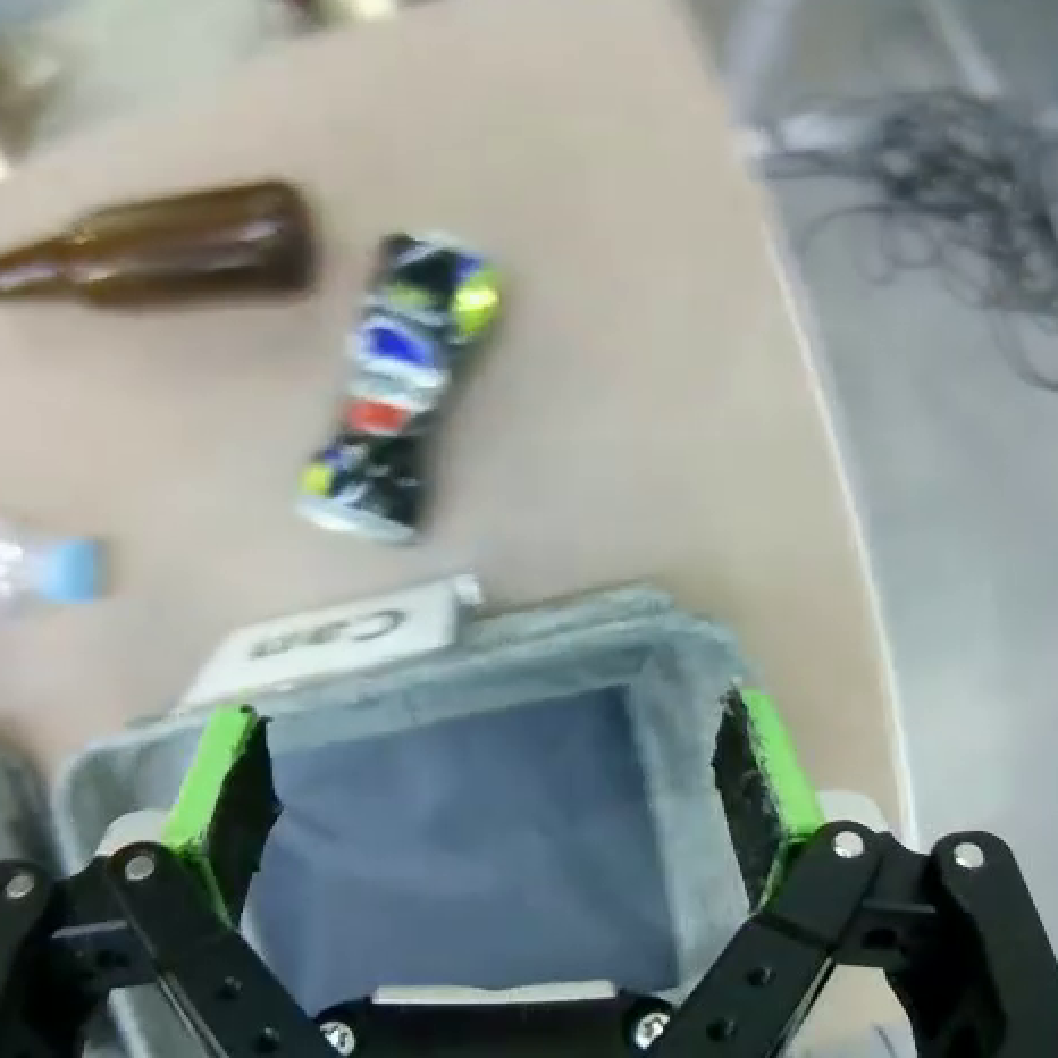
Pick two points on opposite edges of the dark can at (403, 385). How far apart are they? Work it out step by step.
Actual span ≈ 13.1 cm
Edges: (352, 533), (454, 241)
Apparent span = √((454 - 352)² + (533 - 241)²) = 309 px
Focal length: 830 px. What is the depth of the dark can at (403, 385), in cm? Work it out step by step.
Distance = focal length · actual span / apparent span = 830 · 13.1 / 309 = 35.2 cm
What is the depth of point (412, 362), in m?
0.341
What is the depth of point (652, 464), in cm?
37.0
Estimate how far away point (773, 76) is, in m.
1.226
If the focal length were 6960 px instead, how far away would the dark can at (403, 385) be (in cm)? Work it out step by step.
Distance = focal length · actual span / apparent span = 6960 · 13.1 / 309 = 295.1 cm
